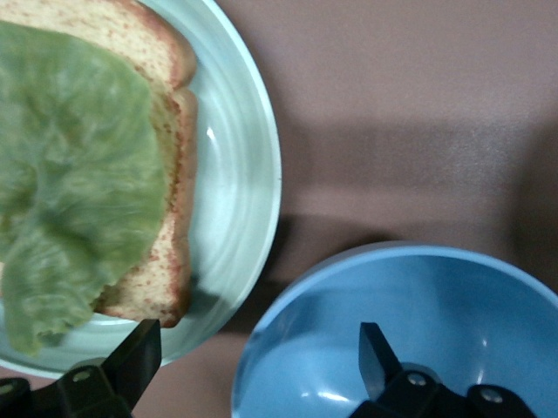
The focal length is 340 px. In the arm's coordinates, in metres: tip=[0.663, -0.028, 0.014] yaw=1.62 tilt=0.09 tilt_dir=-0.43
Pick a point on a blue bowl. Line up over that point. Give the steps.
Blue bowl: at (462, 313)
Going straight down, the gripper lands at: (260, 340)
Error right in the picture ≈ 0.096 m
Error up in the picture ≈ 0.013 m
Picture right, in the arm's axes = (cos(yaw), sin(yaw)) = (cos(1.62), sin(1.62)) = (-0.049, 0.999)
Picture up, in the arm's axes = (-sin(yaw), cos(yaw)) = (-0.999, -0.049)
Move = error right * picture right + error up * picture up = 0.096 * (-0.049, 0.999) + 0.013 * (-0.999, -0.049) = (-0.018, 0.095) m
Target = tip + move = (0.663, -0.028) + (-0.018, 0.095) = (0.645, 0.067) m
Distance to move = sqrt((-0.018)^2 + 0.095^2) = 0.097 m
Lined up before moving (within 0.02 m)? 0.097 >= 0.02, so no
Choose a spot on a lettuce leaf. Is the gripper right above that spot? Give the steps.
Lettuce leaf: at (82, 171)
Going straight down, the gripper lands at: (260, 340)
Error right in the picture ≈ -0.069 m
Error up in the picture ≈ 0.083 m
Picture right, in the arm's axes = (cos(yaw), sin(yaw)) = (cos(1.62), sin(1.62)) = (-0.049, 0.999)
Picture up, in the arm's axes = (-sin(yaw), cos(yaw)) = (-0.999, -0.049)
Move = error right * picture right + error up * picture up = -0.069 * (-0.049, 0.999) + 0.083 * (-0.999, -0.049) = (-0.080, -0.073) m
Target = tip + move = (0.663, -0.028) + (-0.080, -0.073) = (0.583, -0.101) m
Distance to move = sqrt((-0.080)^2 + (-0.073)^2) = 0.108 m
Lined up (within 0.02 m)? 0.108 >= 0.02, so no
